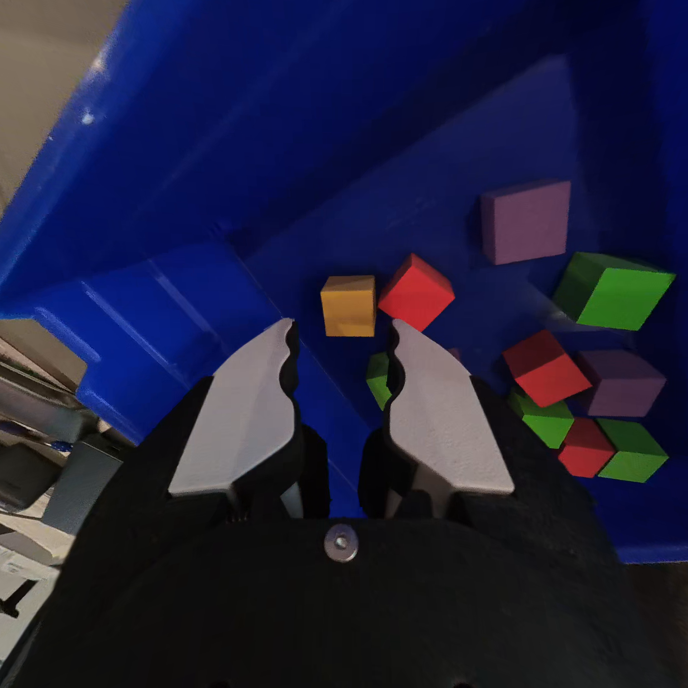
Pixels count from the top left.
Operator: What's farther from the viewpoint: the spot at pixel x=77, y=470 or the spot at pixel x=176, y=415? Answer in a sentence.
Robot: It's the spot at pixel x=77, y=470.
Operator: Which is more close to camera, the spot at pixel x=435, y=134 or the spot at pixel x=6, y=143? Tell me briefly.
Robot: Closer: the spot at pixel x=435, y=134
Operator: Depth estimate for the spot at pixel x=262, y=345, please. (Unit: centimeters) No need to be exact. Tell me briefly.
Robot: Somewhere near 11 centimeters.
